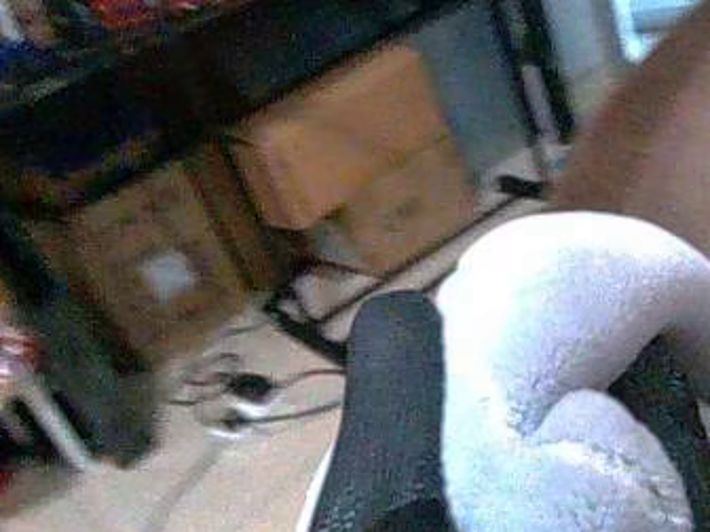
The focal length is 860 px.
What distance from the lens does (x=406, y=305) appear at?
78mm

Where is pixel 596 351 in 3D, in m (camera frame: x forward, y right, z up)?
(0.070, 0.020, -0.007)

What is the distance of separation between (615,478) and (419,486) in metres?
0.014

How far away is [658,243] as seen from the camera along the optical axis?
0.078 m

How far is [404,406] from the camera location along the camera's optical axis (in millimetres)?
67

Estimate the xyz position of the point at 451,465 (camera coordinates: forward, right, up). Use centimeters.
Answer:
(6.2, 0.7, -1.5)

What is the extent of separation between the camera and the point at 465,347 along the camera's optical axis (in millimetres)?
69

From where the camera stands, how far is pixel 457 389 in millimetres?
66

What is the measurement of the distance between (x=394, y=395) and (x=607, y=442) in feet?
0.057

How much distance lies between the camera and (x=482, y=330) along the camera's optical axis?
6.9 cm

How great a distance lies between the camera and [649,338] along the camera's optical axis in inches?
3.09

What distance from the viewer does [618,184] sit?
1.690 feet

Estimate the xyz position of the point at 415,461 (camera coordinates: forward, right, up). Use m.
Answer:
(0.063, 0.005, -0.015)

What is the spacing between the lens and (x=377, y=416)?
0.068 m
